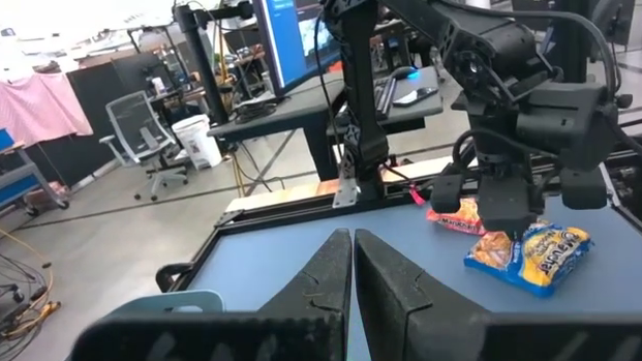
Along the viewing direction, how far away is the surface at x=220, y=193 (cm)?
335.0 cm
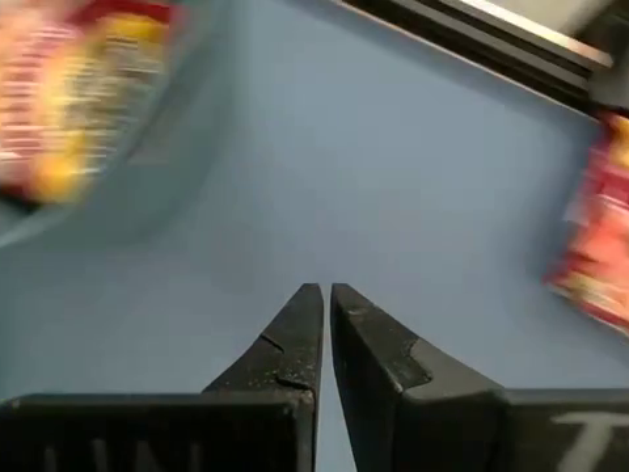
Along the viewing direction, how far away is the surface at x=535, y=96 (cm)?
27.5 cm
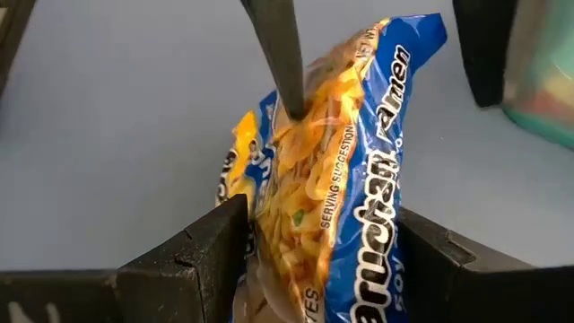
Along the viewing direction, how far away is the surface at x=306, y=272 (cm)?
6.8 cm
